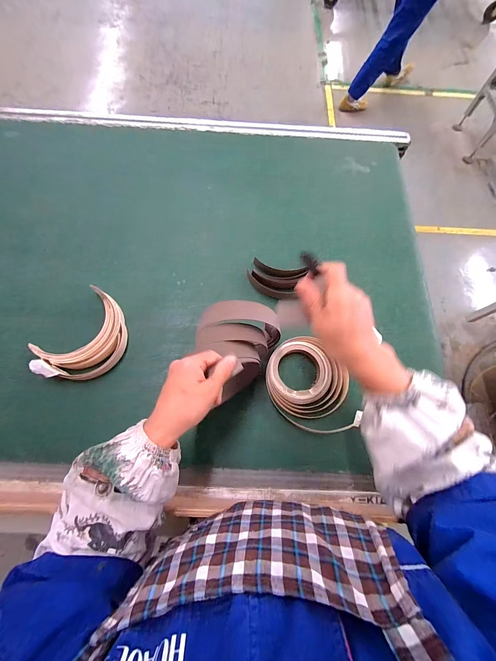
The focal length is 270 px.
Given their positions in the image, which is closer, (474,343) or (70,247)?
(70,247)

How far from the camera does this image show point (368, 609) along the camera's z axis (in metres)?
0.187

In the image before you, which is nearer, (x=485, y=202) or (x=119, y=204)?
(x=119, y=204)

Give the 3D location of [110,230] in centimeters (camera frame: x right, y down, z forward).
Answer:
(-31.1, -22.8, 60.3)

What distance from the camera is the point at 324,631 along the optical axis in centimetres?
17.8

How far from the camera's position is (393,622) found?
0.581 ft

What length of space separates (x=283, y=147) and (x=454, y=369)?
4.968 ft

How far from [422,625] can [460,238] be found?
2.258 m

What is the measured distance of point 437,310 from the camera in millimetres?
1610

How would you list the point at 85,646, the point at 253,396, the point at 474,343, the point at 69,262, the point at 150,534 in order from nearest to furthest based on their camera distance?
the point at 85,646
the point at 150,534
the point at 253,396
the point at 69,262
the point at 474,343

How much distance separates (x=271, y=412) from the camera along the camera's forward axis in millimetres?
462

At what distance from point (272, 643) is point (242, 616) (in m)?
0.024

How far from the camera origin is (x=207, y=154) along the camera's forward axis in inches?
26.11

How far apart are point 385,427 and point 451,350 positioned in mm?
1610

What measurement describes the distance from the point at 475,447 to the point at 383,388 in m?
0.118

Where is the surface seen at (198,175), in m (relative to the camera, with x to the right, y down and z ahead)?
(-0.120, -0.379, 0.648)

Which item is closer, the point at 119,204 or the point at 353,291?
the point at 353,291

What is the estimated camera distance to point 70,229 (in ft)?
1.936

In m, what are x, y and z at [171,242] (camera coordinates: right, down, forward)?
(-0.172, -0.198, 0.597)

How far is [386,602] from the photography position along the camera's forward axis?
0.188m

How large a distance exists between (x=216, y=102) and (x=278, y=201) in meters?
2.205

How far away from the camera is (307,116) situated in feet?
7.240

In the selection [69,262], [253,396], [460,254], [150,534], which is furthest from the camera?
[460,254]
